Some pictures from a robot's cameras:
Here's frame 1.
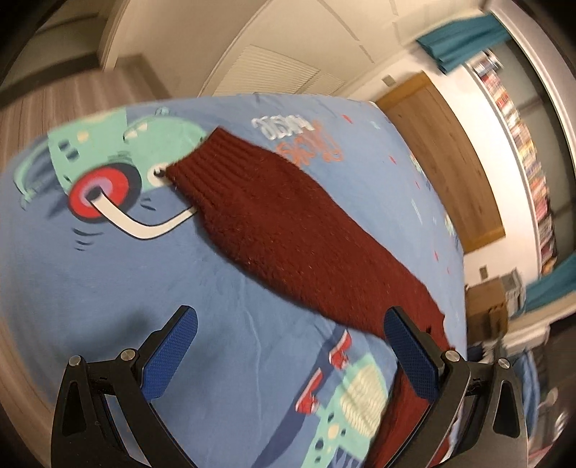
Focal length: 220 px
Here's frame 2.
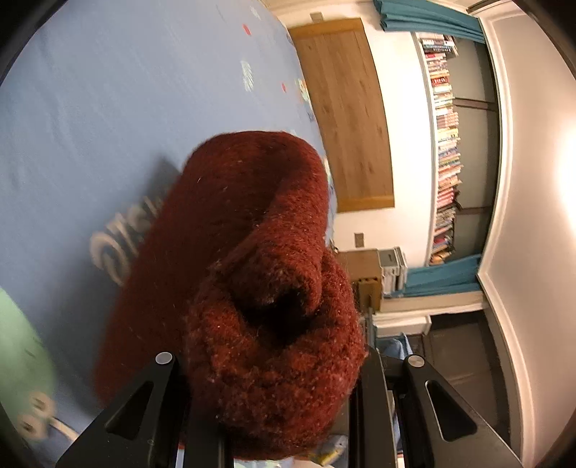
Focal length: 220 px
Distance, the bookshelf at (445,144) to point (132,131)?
207.6 cm
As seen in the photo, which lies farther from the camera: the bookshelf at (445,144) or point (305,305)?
the bookshelf at (445,144)
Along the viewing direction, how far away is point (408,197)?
170.0 cm
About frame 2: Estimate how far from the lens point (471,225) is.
182.4 cm
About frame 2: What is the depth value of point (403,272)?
179.2 cm
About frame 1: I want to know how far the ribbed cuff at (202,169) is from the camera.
20.9 cm
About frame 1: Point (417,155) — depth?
147.4 cm
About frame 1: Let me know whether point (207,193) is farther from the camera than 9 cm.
yep
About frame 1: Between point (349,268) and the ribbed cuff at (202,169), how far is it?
22.1 cm
